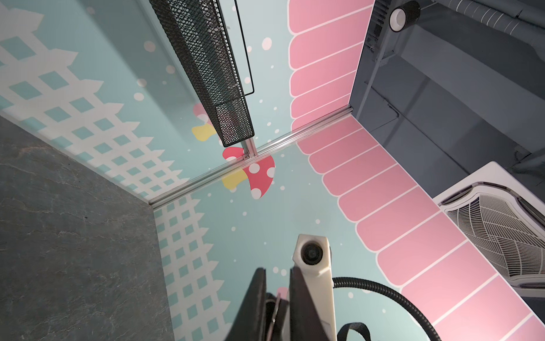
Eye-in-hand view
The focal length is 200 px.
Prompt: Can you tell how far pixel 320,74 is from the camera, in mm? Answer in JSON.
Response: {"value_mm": 725}

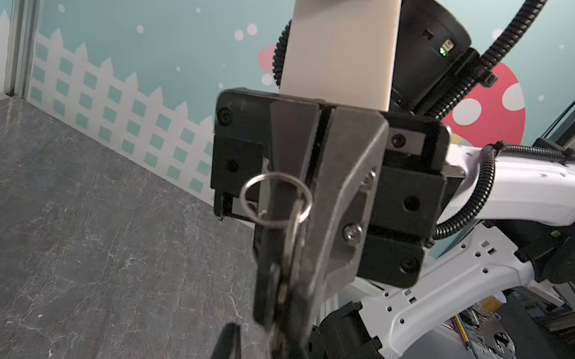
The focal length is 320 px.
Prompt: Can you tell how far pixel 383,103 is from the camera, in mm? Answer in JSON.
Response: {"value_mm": 135}

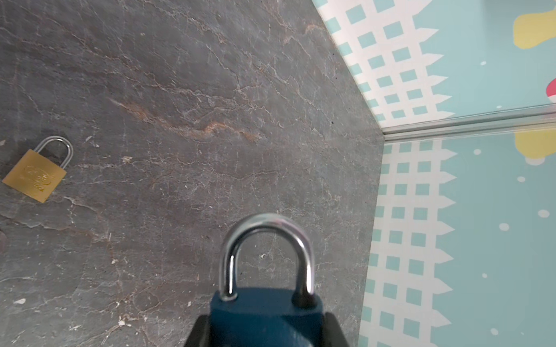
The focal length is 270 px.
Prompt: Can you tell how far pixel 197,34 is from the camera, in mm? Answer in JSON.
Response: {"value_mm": 279}

